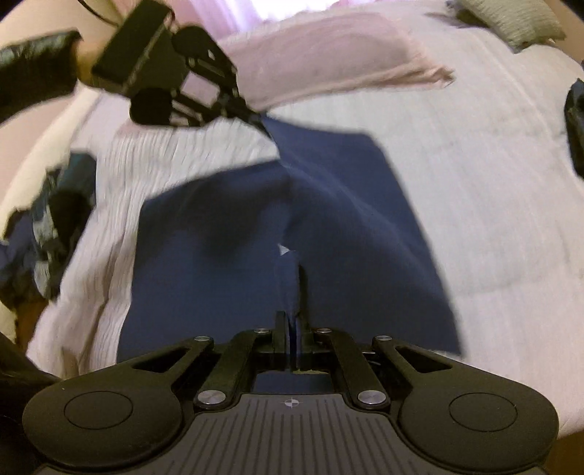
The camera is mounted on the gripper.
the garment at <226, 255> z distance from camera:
376 millimetres
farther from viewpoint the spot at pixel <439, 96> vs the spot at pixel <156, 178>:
The spot at pixel <156, 178>
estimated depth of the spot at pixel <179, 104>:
199 millimetres
